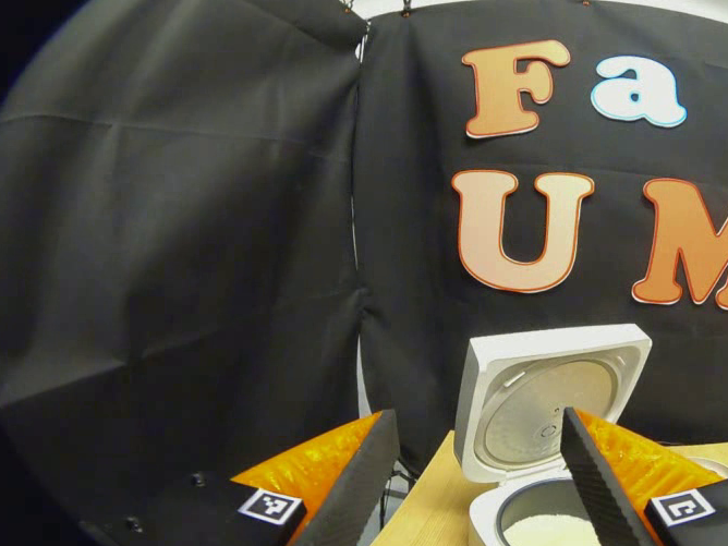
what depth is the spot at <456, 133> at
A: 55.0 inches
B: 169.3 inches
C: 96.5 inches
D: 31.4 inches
D

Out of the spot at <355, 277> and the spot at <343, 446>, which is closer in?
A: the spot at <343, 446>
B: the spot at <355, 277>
A

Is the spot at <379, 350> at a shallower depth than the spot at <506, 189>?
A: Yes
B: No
B

